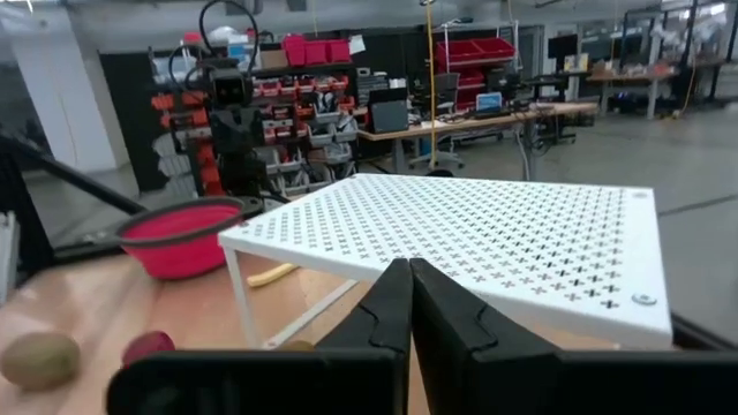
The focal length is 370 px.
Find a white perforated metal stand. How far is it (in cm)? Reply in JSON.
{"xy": [547, 246], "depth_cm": 24.5}
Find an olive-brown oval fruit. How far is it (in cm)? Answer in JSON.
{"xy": [39, 359], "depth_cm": 35.1}
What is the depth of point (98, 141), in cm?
465.4
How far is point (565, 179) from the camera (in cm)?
353.1
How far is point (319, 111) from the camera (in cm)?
227.4
